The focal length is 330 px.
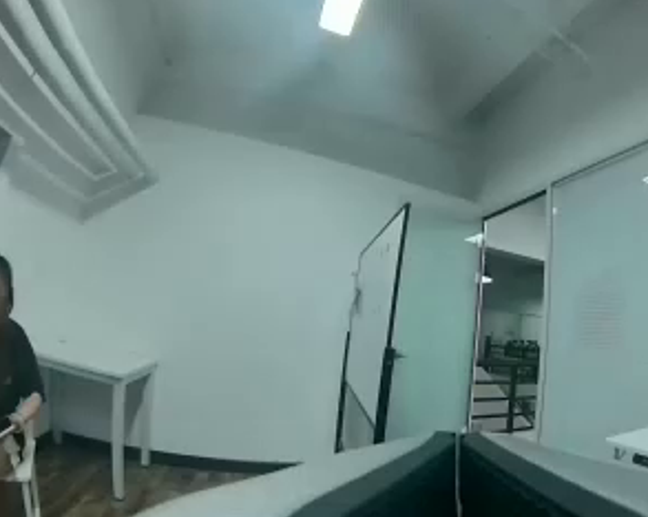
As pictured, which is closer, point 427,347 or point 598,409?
point 598,409

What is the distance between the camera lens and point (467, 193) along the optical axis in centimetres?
300.2

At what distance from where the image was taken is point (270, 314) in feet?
8.49

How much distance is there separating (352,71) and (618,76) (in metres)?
2.28

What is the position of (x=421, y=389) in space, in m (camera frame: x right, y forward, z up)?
(0.747, 2.568, -1.096)

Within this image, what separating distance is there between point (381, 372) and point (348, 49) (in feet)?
8.98

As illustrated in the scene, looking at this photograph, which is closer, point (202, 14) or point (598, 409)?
point (598, 409)

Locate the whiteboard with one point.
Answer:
(372,328)

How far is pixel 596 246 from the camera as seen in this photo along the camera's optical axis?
4.990 ft

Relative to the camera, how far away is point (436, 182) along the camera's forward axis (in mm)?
2984

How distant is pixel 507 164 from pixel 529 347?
1.73 metres

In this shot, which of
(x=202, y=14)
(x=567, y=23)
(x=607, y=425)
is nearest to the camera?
(x=607, y=425)

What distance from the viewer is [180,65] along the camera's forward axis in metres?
2.92

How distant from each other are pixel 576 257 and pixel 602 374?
766mm

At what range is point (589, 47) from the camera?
1.78m

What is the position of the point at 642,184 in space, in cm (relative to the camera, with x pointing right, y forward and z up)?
(167.3, 124.4, 44.9)

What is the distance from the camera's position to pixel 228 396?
247.0 centimetres

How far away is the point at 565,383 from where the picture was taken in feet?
5.12
